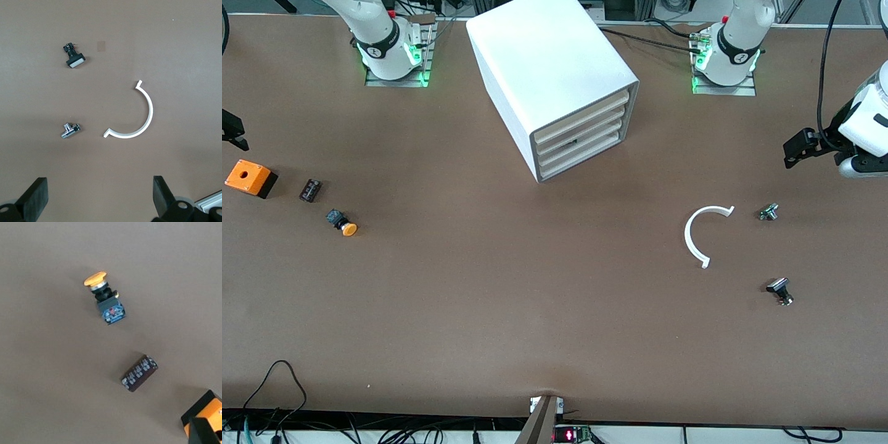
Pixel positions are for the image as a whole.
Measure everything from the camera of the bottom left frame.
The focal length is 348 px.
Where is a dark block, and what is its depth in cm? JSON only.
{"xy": [139, 372], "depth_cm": 57.6}
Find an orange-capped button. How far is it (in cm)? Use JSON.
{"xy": [104, 296], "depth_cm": 54.7}
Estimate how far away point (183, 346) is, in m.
0.592
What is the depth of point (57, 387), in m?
0.605
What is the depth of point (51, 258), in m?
0.559
